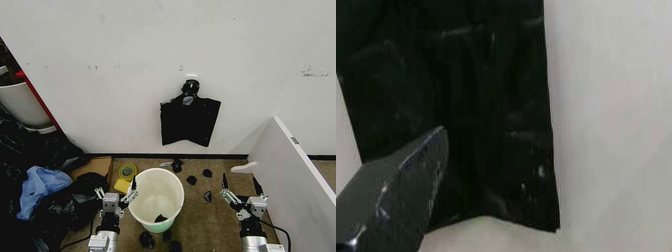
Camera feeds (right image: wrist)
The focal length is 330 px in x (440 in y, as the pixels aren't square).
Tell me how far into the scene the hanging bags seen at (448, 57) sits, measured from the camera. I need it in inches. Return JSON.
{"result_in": 19.1}
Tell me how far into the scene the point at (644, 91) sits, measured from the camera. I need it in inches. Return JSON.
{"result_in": 20.1}
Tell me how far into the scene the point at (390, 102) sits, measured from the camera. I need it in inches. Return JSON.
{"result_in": 20.0}
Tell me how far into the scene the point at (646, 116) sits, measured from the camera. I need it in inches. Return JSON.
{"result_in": 20.5}
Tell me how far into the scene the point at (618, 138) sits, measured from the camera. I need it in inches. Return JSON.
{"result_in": 21.0}
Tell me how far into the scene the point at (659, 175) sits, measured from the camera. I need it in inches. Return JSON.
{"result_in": 21.4}
